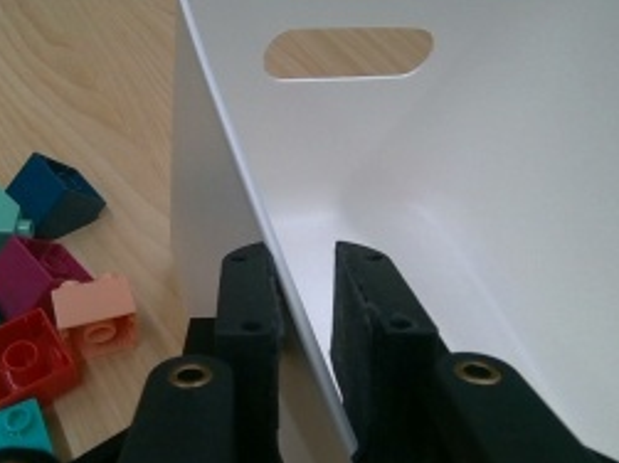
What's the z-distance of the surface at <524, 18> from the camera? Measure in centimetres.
26.4 centimetres.
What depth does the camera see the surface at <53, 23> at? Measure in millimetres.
378 millimetres.
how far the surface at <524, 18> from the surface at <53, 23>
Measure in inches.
12.3 inches.
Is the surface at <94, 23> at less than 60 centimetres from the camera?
Yep.
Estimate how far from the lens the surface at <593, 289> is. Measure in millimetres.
254 millimetres.
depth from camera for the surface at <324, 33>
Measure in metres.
0.451 metres.
